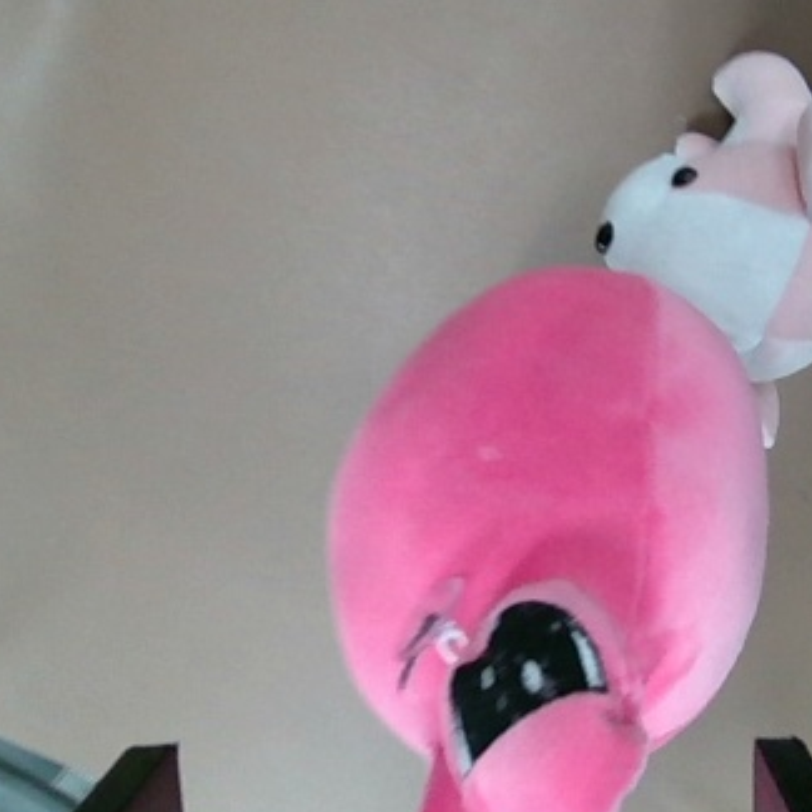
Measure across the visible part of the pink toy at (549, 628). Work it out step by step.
Physical size ≈ 13.1 cm
Edge pixels: (346, 661), (757, 596)
Apparent size = √((757 - 346)² + (661 - 596)²) = 416 px
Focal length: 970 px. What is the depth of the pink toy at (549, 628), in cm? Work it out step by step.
Distance = focal length · physical size / apparent size = 970 · 13.1 / 416 = 30.5 cm
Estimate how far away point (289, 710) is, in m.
1.066
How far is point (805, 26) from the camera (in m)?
0.477
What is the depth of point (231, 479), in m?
0.817
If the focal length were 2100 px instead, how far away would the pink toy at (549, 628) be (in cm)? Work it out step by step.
Distance = focal length · physical size / apparent size = 2100 · 13.1 / 416 = 66.1 cm
